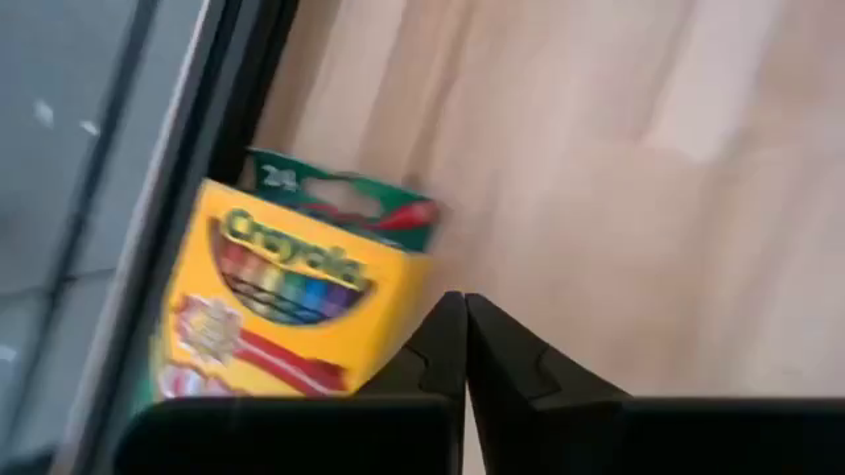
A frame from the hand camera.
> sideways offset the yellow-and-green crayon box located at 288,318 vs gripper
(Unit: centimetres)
5 left
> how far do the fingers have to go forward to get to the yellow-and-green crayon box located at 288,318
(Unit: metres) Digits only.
0.02
